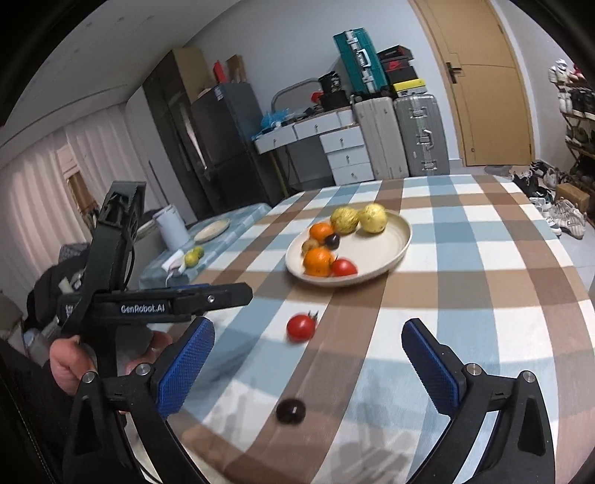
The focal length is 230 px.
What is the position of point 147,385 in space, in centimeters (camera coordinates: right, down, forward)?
(-5.6, 4.5, 5.5)

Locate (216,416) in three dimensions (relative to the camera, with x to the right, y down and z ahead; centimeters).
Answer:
(-9.6, 16.6, 18.2)

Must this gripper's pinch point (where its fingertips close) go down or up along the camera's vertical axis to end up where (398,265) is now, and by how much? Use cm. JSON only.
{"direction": "up", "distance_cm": 2.6}

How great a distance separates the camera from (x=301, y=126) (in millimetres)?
1707

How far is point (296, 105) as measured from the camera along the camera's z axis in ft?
6.497

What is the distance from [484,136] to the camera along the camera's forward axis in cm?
150.7

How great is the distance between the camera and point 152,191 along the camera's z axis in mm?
2859

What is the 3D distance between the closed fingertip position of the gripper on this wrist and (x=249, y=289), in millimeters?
76

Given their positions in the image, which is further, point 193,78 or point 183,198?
point 183,198

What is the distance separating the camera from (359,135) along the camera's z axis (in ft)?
5.278

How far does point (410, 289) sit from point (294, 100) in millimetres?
2389

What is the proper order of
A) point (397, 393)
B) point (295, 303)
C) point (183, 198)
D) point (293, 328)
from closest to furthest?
point (397, 393)
point (293, 328)
point (295, 303)
point (183, 198)

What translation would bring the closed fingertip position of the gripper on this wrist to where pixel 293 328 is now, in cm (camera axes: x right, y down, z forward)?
(-1.6, 3.8, 10.4)

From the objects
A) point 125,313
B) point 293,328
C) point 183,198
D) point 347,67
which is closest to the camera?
point 125,313

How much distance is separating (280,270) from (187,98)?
2672 millimetres

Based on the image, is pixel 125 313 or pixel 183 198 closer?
pixel 125 313

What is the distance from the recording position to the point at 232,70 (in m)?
1.859

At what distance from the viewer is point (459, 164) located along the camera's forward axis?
180.0 centimetres

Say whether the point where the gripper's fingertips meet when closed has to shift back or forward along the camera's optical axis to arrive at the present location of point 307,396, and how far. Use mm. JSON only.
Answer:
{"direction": "forward", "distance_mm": 54}

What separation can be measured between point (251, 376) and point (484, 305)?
10.47 inches

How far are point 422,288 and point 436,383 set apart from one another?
196mm

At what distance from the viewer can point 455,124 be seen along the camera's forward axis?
1.580 meters

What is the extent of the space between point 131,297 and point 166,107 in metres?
3.110

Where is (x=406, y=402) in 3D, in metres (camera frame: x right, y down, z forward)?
(0.081, 0.119, 0.147)

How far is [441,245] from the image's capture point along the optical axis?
0.970ft

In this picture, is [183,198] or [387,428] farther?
[183,198]

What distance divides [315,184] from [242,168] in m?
0.791
